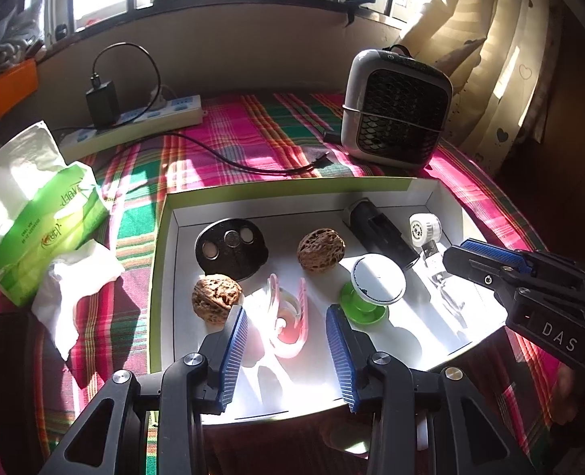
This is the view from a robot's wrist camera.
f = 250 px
Give me the range from the camera to the surface at (362, 188). Reply in plain English.
From the viewpoint of this photo, the surface at (362, 188) is 19.6 cm away.
For this image, determine the depth of the surface at (355, 305). Reply in plain English.
In this image, the depth of the surface at (355, 305) is roughly 14.7 cm.
I want to know how far the surface at (182, 281) is from the camera. Reply in plain English.
From the lens, the surface at (182, 281) is about 15.1 cm away.
In terms of distance to the camera, which is greater: the surface at (445, 376) or the surface at (148, 208)? Reply in plain English.
Of the surface at (445, 376) and the surface at (148, 208), the one sitting further away is the surface at (148, 208).
Depth estimate for the surface at (302, 295), please. Reply in plain English.
The surface at (302, 295) lies at roughly 14.0 cm from the camera.
depth from camera for the surface at (299, 51)
Reply in plain English.
The camera sees the surface at (299, 51) at a depth of 40.9 cm.
The surface at (355, 305) to the surface at (182, 281), how far? Reply in plain English.
As the crow flies, the surface at (355, 305) to the surface at (182, 281) is 11.3 cm.
